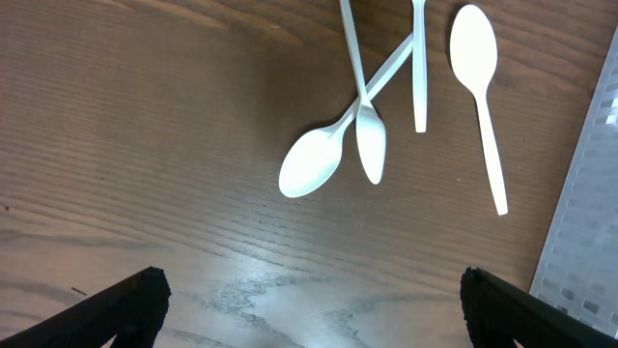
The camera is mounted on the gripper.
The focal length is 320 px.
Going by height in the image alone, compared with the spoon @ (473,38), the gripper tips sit lower.
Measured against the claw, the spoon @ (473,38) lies right.
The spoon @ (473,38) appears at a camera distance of 9.5 inches.
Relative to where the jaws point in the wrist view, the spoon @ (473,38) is 2.4 inches up.
